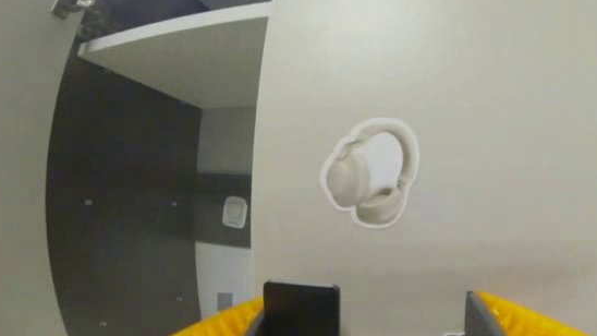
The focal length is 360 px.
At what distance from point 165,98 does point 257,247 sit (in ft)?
1.18

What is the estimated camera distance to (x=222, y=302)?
0.51 meters

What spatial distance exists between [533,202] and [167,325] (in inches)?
18.72

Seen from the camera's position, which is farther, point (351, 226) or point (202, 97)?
point (202, 97)

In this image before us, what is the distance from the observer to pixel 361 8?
16.2 cm

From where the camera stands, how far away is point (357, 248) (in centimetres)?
15.0

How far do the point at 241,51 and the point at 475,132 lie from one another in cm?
23.6

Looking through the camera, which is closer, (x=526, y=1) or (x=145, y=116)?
(x=526, y=1)

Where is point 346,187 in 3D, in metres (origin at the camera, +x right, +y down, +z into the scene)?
(0.021, 0.010, 0.153)

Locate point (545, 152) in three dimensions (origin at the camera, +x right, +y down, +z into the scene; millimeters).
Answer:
(110, -7, 129)

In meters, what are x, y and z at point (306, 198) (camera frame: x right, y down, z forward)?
(0.003, 0.015, 0.158)

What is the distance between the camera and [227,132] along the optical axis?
0.53 meters

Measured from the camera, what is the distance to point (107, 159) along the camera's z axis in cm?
35.4

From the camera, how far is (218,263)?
0.51 metres

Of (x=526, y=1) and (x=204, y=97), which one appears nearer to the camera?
(x=526, y=1)

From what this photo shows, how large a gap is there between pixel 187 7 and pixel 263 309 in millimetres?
474

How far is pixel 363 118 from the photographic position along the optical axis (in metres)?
0.15

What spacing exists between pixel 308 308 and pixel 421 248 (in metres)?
0.06

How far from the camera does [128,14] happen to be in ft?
1.12

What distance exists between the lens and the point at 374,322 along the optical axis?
0.473 ft

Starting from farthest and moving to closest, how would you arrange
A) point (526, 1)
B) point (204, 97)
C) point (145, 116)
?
point (204, 97) > point (145, 116) > point (526, 1)

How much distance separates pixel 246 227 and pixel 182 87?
0.788 feet

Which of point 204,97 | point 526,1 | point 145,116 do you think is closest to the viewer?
point 526,1
